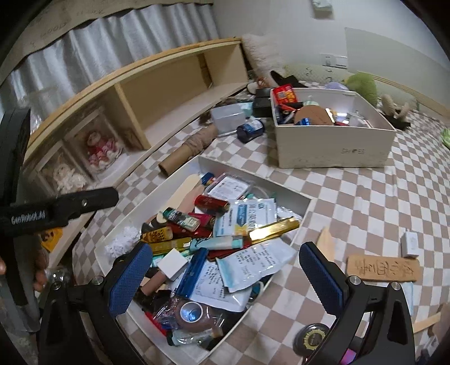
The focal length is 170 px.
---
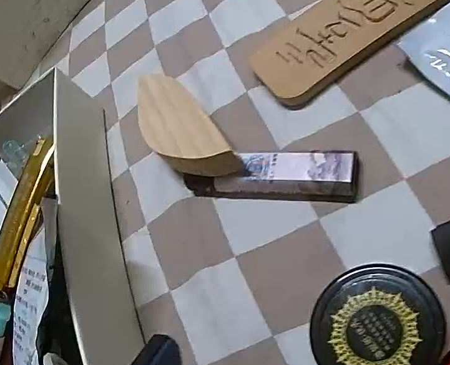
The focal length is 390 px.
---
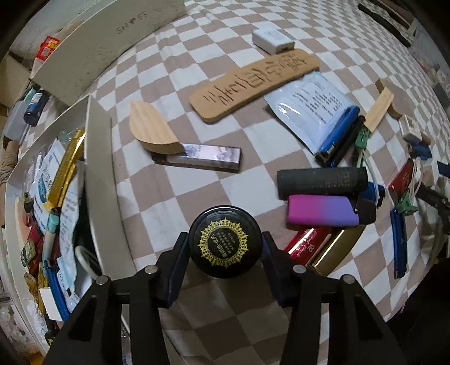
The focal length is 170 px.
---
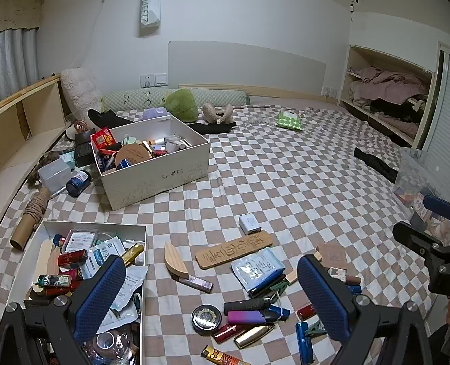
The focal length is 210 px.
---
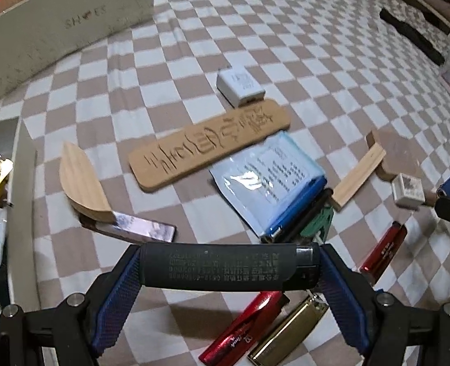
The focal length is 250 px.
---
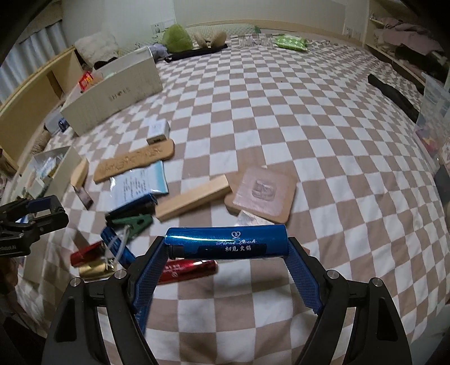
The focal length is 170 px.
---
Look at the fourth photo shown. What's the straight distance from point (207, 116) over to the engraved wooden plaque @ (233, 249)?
68.8 cm
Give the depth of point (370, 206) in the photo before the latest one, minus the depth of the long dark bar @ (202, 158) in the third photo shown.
9.6 cm
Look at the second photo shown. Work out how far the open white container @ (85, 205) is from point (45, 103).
8.7 cm
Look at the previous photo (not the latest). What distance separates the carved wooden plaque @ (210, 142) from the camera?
22.9 cm
